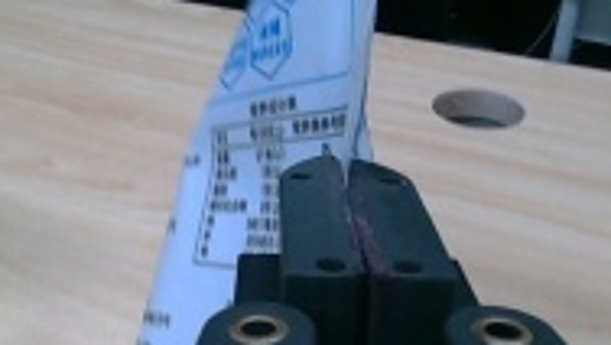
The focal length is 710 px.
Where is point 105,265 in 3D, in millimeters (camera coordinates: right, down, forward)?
(-79, 37, 274)

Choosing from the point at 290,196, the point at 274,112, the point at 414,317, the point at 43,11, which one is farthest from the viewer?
the point at 43,11

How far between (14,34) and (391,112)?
27.8 cm

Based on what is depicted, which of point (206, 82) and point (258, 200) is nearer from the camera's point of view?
point (258, 200)

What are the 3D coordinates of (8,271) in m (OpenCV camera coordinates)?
(-0.116, 0.039, 0.270)

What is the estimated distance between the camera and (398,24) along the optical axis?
1711mm

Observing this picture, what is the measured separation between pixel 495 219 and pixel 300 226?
0.745 ft

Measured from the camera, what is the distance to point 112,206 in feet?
1.015

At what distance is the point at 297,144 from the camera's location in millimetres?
134

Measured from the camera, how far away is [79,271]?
0.270 meters

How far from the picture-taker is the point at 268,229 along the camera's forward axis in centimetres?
13.8

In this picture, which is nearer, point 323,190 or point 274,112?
point 323,190

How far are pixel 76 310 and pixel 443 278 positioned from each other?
0.204 metres

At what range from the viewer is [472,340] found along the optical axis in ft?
0.233

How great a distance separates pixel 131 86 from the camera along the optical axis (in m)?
0.417

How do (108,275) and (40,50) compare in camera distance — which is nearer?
(108,275)

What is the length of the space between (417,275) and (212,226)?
3.22 inches

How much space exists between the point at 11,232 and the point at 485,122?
24.2 centimetres

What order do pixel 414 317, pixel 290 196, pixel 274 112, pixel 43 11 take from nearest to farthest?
pixel 414 317 → pixel 290 196 → pixel 274 112 → pixel 43 11

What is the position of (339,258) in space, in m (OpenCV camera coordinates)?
(0.004, 0.010, 0.082)

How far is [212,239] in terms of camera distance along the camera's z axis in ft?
0.500

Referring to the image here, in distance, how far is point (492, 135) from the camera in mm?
367
